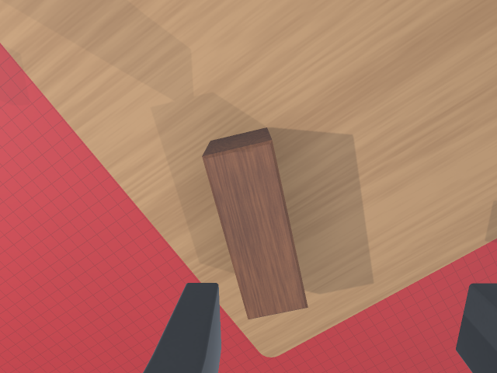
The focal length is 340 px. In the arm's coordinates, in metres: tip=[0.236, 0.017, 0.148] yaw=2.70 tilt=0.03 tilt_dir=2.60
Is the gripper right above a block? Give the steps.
Block: pixel (255, 222)
Going straight down, the gripper lands at: (286, 181)
Offset right in the picture ~ -0.021 m
Offset up in the picture ~ -0.008 m
Picture right, in the arm's axes = (cos(yaw), sin(yaw)) = (cos(2.70), sin(2.70)) = (-0.904, 0.427)
Picture up, in the arm's axes = (-sin(yaw), cos(yaw)) = (-0.427, -0.904)
Move = offset right * picture right + offset up * picture up = -0.021 * (-0.904, 0.427) + (-0.008) * (-0.427, -0.904) = (0.022, -0.002) m
Goal = tip + move = (0.236, 0.017) + (0.022, -0.002) = (0.258, 0.015) m
Distance to move = sqrt(0.022**2 + (-0.002)**2) = 0.022 m
Lined up (within 0.02 m)? 0.022 >= 0.02, so no
